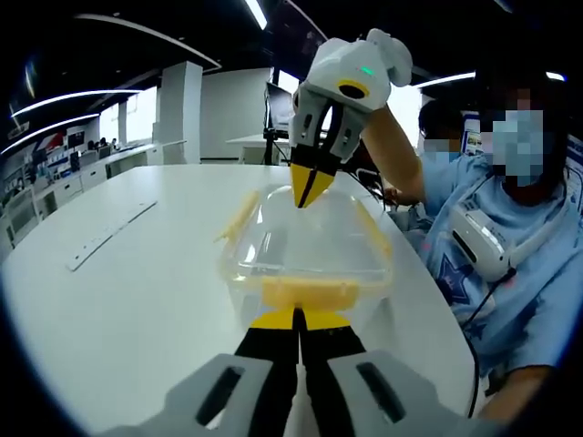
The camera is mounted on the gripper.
<question>What is the direct line distance between point <208, 318> and point <157, 166> (cm)? Answer in a sentence.</question>
<answer>distance from point <208, 318> to point <157, 166> is roughly 100.4 cm</answer>
<question>Which is more close to camera, point <157, 166> or point <169, 155>? Answer in a sentence.</question>
<answer>Measured from the camera, the closer of point <157, 166> and point <169, 155> is point <157, 166>.</answer>
<question>Let me know the depth of point <461, 225>. [cm] Answer in a sentence.</question>
<answer>Relative to the camera, point <461, 225> sits at a depth of 23.8 cm.</answer>
<question>Guess how far point <208, 318> is from the lens. [cm] Answer in a sentence.</question>
<answer>From the viewpoint of this photo, point <208, 318> is 15.9 cm away.</answer>
<question>Depth of point <142, 165> from the viewer (cm)? Answer in a sentence.</question>
<answer>The depth of point <142, 165> is 215.6 cm.</answer>
<question>Work out how far point <169, 155> is from point <142, 165>. [cm] Answer in a sentence.</question>
<answer>The distance separating point <169, 155> and point <142, 165> is roughly 135.4 cm.</answer>
